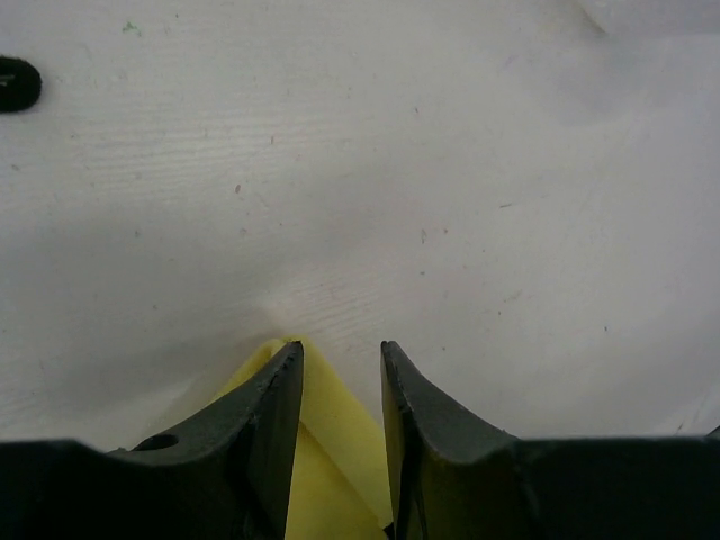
- Could you estimate how far the yellow towel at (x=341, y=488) is from the fingertips of the gripper? No need to be exact.
- 4 inches
